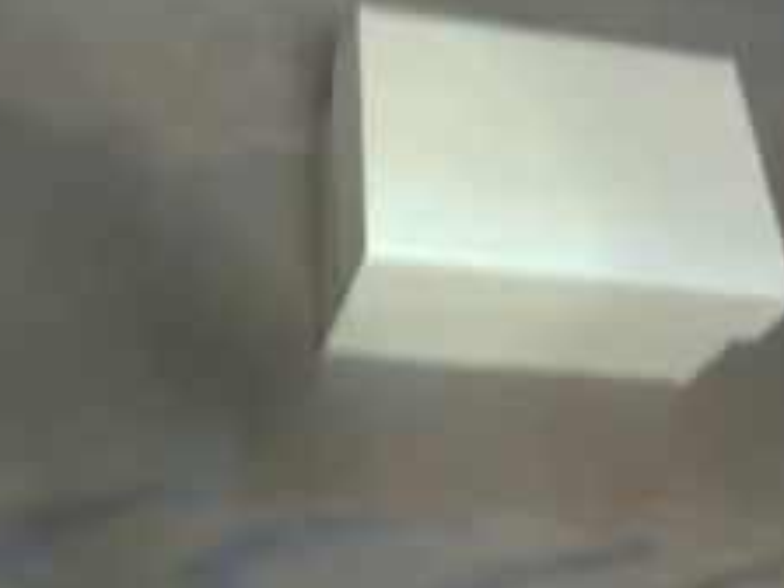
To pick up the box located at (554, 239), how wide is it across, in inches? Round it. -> 8
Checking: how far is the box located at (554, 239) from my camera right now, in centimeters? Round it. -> 48
